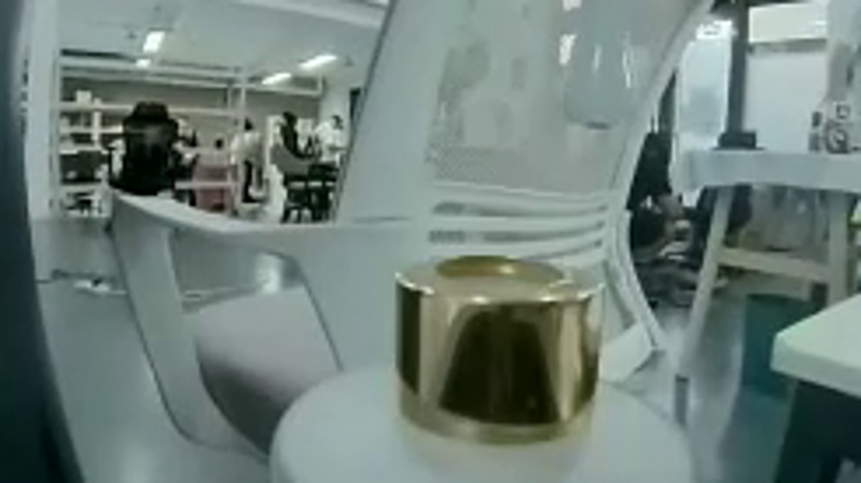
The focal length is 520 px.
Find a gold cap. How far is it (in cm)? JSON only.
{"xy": [498, 344], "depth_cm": 7.9}
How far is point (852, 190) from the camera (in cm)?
115.9
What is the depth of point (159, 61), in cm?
506.0
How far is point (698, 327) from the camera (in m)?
1.627
